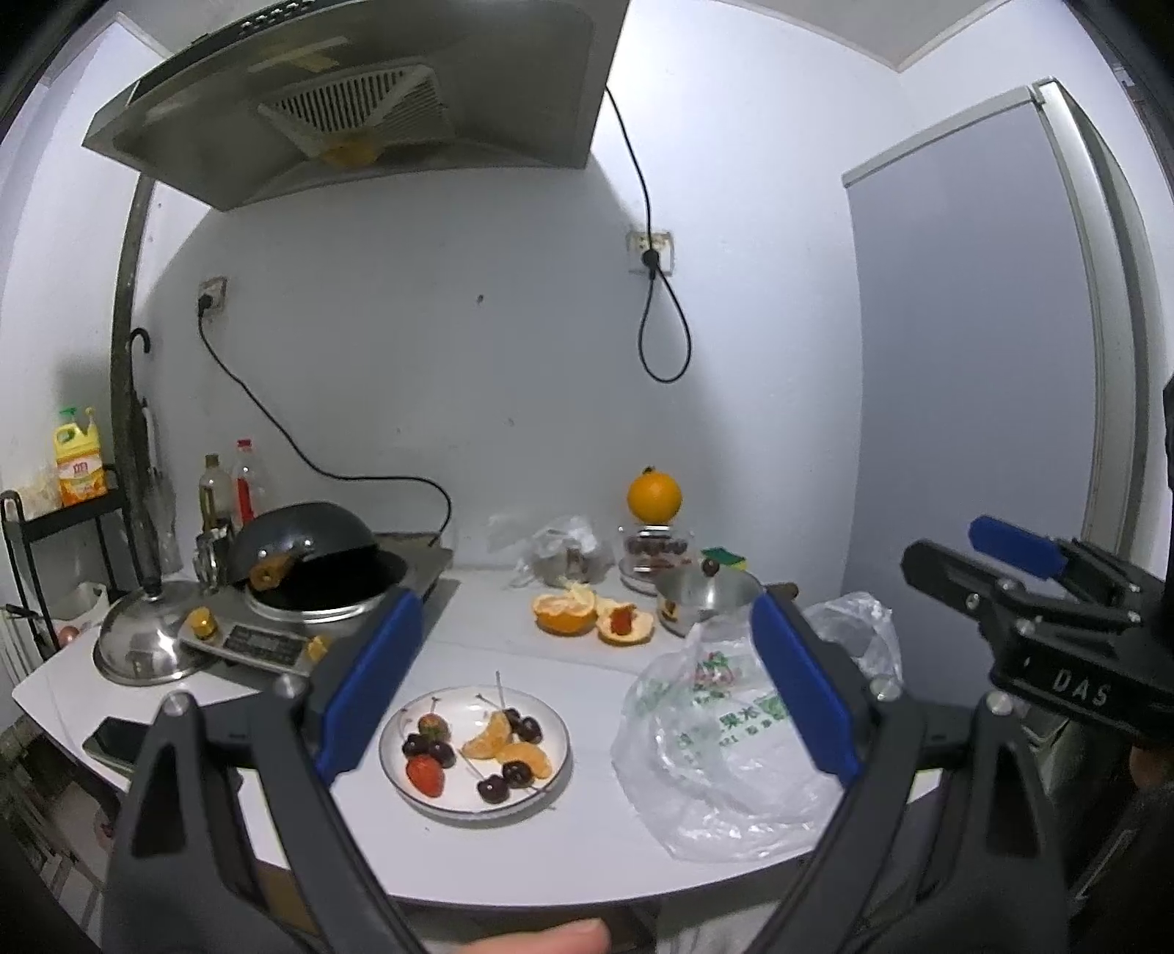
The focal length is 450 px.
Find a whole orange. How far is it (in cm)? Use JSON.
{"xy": [654, 494], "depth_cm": 75.2}
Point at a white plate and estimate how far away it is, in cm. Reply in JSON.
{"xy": [462, 707], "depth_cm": 44.2}
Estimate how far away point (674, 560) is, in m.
0.773
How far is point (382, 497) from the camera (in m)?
0.856
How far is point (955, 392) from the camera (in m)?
0.475
